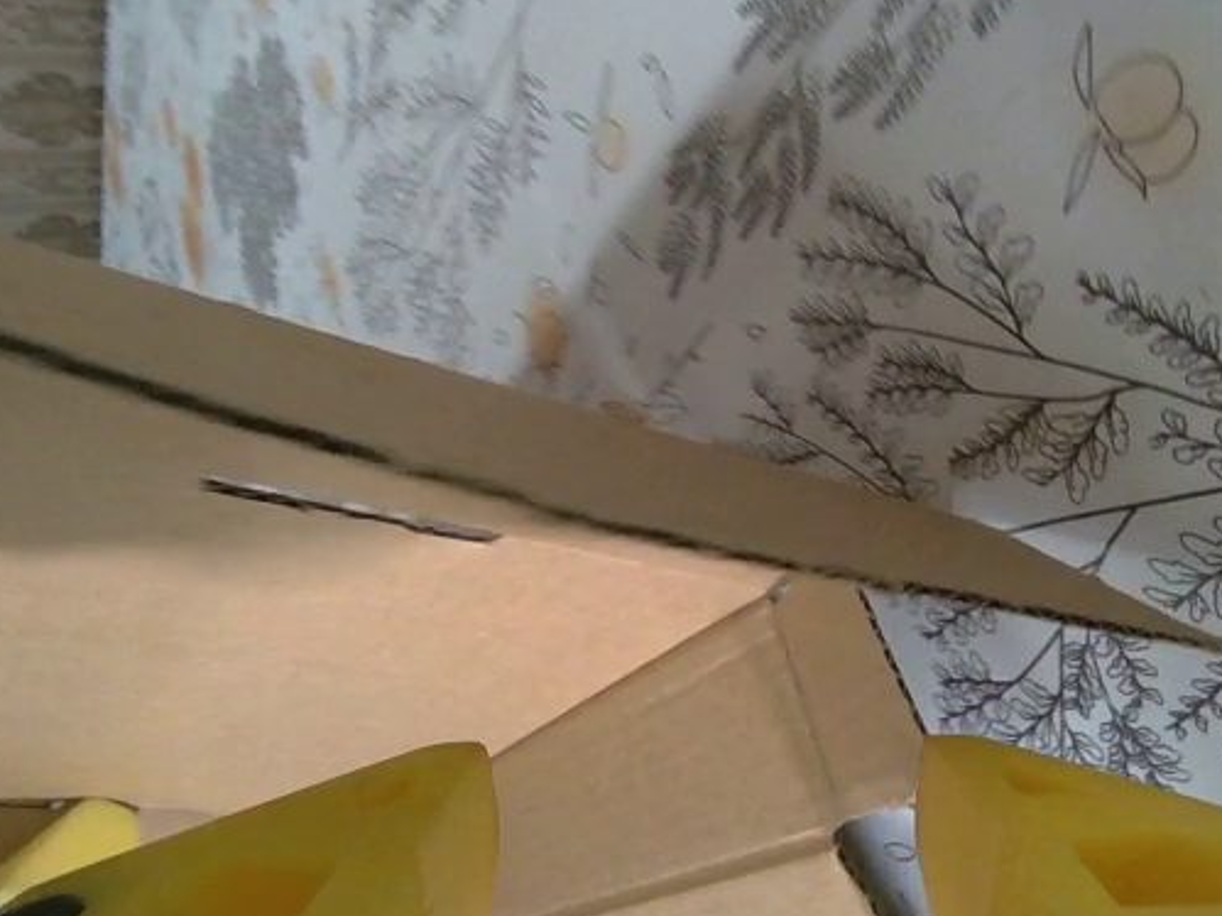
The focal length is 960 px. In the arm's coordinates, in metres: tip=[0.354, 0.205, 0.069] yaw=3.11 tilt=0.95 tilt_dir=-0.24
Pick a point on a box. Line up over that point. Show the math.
Box: pixel (233, 557)
Going straight down, the gripper lands at: (1039, 624)
Gap right in the image ≈ -0.071 m
Gap up in the image ≈ 0.008 m
Image right, in the arm's axes = (cos(yaw), sin(yaw)) = (cos(3.11), sin(3.11)) = (-1.000, 0.032)
Image up, in the arm's axes = (-sin(yaw), cos(yaw)) = (-0.032, -1.000)
Move = gap right × image right + gap up × image up = -0.071 × (-1.000, 0.032) + 0.008 × (-0.032, -1.000) = (0.071, -0.010) m
Goal = tip + move = (0.354, 0.205) + (0.071, -0.010) = (0.425, 0.195) m
Length of the move = √(0.071² + (-0.010)²) = 0.072 m
Lined up to begin with (within 0.02 m)? 0.072 ≥ 0.02, so no
